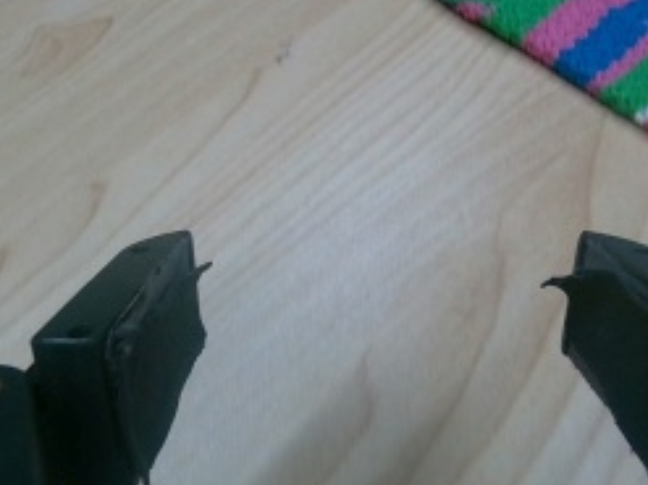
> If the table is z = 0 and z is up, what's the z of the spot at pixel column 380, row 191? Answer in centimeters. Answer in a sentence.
Relative to the table, the height of the spot at pixel column 380, row 191 is 0.0 centimeters.
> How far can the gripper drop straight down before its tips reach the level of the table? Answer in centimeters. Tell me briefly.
The tool tip's height over the table is 3.6 centimeters.
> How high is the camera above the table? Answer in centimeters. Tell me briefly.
The lens's height over the table is 13.6 centimeters.
